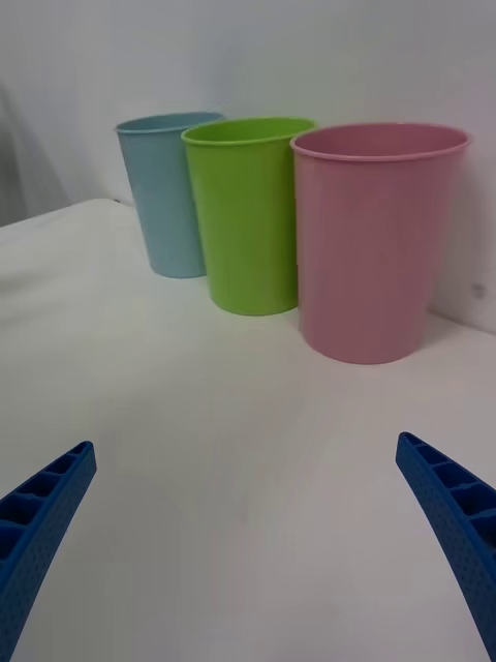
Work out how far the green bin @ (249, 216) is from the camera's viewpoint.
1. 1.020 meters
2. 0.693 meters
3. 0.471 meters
3
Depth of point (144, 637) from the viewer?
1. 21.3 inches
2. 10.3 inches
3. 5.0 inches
2
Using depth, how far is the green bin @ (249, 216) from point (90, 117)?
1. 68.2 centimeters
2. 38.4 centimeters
1
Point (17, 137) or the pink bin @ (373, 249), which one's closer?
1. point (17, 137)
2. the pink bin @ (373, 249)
2
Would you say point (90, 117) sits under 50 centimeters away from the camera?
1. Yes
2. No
2
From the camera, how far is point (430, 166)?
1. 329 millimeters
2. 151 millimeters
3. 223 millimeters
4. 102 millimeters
1
